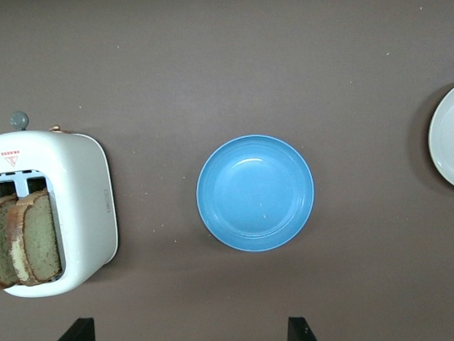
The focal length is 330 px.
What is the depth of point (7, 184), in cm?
43.1
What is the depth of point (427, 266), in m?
0.591
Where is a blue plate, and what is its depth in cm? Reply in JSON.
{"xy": [254, 193], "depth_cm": 57.0}
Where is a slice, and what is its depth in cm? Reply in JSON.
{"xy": [30, 234], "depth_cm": 37.5}
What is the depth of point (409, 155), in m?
0.566
